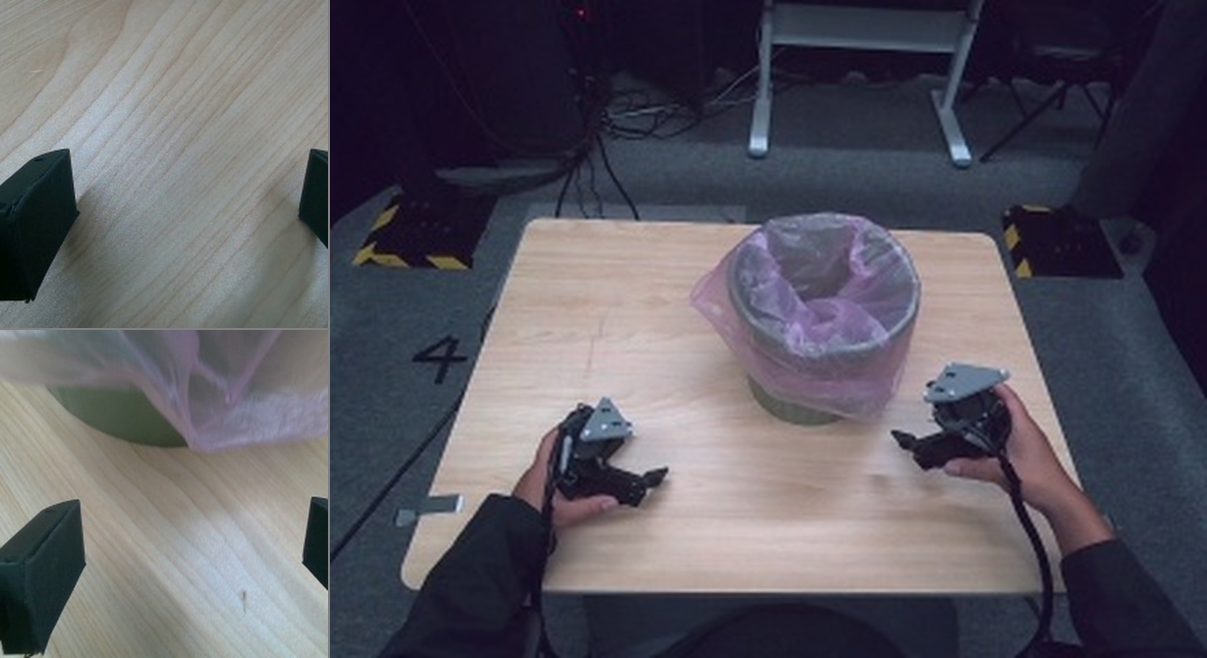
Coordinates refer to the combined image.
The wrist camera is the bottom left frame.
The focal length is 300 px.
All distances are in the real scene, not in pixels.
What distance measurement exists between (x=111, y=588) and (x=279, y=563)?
0.094 meters

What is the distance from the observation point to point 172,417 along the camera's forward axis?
0.099 m

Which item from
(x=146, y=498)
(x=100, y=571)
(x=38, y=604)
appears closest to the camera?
(x=38, y=604)

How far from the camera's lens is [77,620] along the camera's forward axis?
0.447 ft

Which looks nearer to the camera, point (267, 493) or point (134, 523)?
point (134, 523)

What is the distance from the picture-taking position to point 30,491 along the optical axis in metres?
0.156

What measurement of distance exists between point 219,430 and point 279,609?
0.340ft

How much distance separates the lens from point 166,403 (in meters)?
0.093

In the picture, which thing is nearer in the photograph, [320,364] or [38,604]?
[38,604]

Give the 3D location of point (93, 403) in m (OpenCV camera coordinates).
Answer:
(-0.037, -0.048, 0.156)

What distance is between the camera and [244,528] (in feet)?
0.564

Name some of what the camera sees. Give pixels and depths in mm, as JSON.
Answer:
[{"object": "pink bag", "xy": [209, 378], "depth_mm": 99}]

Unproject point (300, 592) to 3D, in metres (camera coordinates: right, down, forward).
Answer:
(0.076, 0.055, 0.163)

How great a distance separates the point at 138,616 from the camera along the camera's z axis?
142mm

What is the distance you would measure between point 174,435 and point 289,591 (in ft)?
0.354

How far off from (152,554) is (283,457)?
0.113 m

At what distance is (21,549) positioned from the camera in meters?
0.066

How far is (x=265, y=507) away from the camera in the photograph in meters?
0.181
